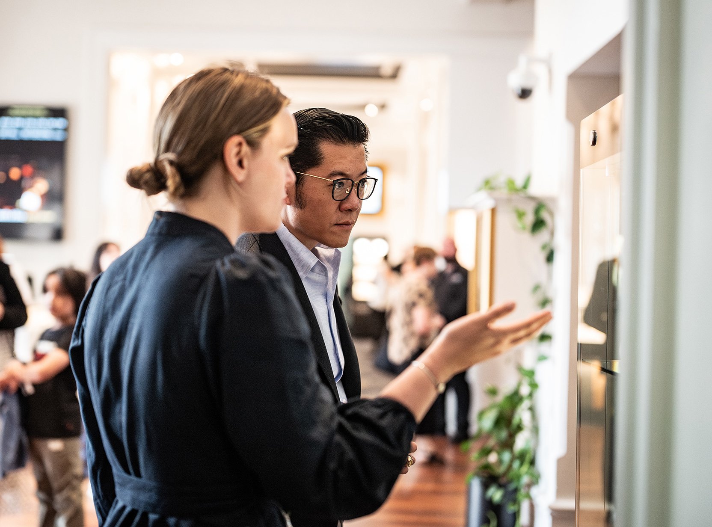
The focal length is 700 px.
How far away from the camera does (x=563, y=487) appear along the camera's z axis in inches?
70.7

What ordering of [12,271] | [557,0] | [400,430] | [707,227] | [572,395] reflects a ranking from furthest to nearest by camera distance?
[12,271] > [557,0] > [572,395] > [707,227] > [400,430]

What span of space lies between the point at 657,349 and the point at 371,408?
0.60 metres

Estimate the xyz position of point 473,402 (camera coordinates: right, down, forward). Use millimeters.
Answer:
(1069, 1272, 6363)

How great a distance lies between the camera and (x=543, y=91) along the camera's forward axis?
372cm

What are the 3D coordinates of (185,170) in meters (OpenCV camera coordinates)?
(-0.23, -0.12, 0.92)

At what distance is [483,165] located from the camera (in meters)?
5.85

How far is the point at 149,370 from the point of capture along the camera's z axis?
2.85 ft

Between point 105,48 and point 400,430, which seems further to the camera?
point 105,48

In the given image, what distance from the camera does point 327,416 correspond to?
2.80ft

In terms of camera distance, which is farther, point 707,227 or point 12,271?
point 12,271

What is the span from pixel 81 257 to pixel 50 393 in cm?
288

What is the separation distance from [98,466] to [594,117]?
39.4 inches

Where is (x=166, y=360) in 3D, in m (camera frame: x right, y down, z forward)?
(-0.23, 0.12, 0.86)

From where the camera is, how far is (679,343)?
1.22 m

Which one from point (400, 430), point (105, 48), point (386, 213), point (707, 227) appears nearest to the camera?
point (400, 430)

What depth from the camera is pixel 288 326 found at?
846 millimetres

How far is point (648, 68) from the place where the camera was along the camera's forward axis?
1.22m

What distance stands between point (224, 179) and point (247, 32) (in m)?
5.16

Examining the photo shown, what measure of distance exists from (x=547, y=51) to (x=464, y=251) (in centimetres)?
552

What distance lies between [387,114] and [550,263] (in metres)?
9.38

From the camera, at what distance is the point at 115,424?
93 centimetres

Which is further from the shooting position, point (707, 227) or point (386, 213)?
point (386, 213)
